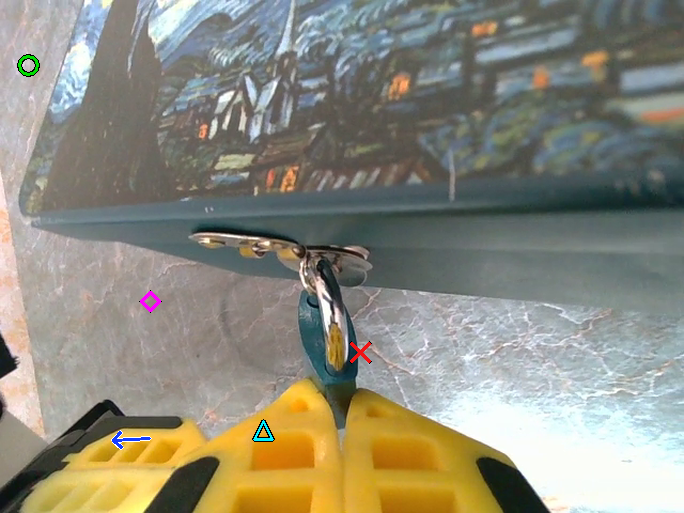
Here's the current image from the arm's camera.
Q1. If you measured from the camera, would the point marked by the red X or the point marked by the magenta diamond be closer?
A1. the point marked by the red X

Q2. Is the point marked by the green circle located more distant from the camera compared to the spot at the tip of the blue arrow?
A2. yes

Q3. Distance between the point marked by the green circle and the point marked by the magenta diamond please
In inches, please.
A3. 10.9 inches

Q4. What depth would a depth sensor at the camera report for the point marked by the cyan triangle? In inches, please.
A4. 2.8 inches

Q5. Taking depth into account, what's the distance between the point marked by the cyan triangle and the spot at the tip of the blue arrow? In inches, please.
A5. 4.1 inches

